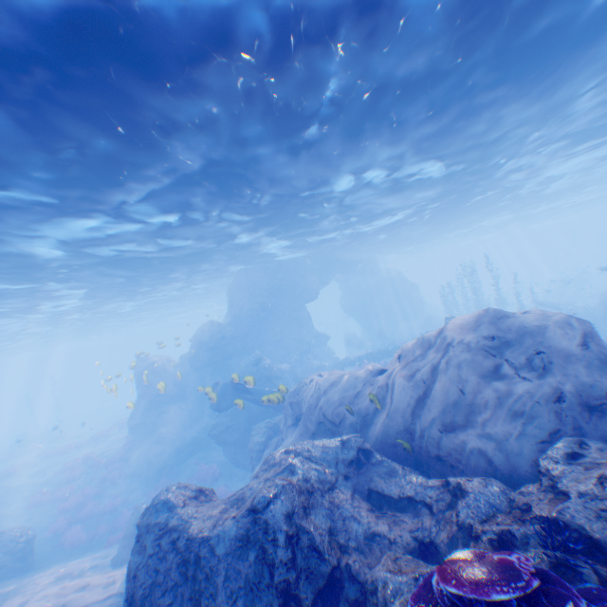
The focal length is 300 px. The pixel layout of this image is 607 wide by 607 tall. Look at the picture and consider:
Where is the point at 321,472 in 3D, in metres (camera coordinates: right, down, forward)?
(0.38, 3.65, 6.55)

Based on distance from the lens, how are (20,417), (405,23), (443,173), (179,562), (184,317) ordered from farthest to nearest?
(20,417) → (184,317) → (443,173) → (405,23) → (179,562)

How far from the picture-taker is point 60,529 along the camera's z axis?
56.2 ft

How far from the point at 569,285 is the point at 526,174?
94.9 ft

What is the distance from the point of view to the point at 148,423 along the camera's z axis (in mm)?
24391

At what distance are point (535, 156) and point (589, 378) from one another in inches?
748

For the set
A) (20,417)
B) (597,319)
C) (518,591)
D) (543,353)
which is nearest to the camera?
(518,591)

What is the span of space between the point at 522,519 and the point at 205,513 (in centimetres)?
562

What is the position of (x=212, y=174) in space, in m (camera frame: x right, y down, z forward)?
(-3.39, -4.81, 11.35)

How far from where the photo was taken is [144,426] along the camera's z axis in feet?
80.6

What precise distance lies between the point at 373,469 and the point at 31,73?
1102cm

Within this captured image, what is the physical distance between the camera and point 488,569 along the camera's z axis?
309 cm

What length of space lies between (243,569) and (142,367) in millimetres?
23495

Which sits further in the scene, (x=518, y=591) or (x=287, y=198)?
(x=287, y=198)

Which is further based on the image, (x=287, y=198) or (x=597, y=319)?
(x=597, y=319)

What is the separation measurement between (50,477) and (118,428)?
31.0ft

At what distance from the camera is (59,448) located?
1144 inches

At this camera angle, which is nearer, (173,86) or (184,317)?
(173,86)

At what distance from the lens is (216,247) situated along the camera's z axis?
20266 mm

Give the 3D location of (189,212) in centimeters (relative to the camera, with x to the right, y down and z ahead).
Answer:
(-529, -419, 1404)

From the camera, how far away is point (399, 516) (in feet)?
19.2

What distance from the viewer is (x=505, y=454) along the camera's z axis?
571cm

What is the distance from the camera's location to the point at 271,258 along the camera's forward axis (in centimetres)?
2800
